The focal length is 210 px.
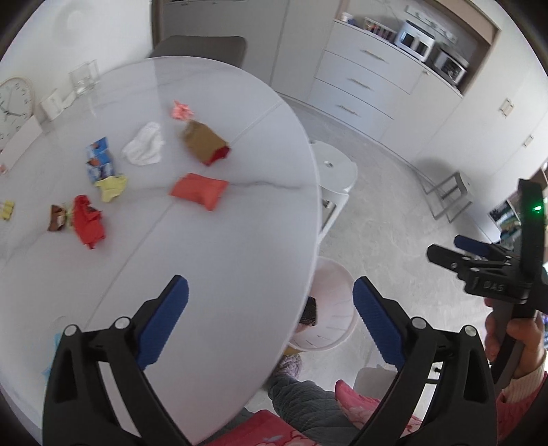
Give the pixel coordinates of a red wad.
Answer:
(87, 225)

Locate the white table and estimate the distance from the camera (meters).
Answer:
[223,257], 0.279 meters

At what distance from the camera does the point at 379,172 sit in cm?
155.9

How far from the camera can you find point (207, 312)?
242 millimetres

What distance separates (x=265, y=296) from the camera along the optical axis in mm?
265

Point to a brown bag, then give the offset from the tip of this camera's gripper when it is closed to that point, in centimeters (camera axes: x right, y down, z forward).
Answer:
(204, 144), offset (-10.9, -16.5, 18.9)

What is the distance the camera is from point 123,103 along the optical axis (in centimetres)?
40.8

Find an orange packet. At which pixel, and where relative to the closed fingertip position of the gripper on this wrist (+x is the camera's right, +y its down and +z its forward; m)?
(199,190), offset (-0.103, -0.082, 0.161)

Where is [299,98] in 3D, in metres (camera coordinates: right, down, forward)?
(0.276, -1.195, 1.765)

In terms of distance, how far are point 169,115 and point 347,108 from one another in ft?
5.653

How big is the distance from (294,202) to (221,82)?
43.9cm

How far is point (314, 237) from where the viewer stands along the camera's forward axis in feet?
1.040

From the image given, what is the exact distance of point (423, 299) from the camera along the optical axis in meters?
1.092

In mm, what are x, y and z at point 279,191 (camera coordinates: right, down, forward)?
(15, -53, 346)

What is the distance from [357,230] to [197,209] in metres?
1.145

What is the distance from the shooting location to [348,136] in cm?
170.4

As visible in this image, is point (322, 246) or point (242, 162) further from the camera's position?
point (322, 246)

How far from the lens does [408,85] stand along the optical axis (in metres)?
1.134

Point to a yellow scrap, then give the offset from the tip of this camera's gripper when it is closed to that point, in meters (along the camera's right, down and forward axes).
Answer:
(111, 185), offset (-0.259, -0.096, 0.139)

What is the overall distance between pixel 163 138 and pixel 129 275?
0.271 metres

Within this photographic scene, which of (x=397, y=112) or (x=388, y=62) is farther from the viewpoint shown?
(x=397, y=112)

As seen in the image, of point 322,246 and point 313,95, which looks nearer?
point 322,246
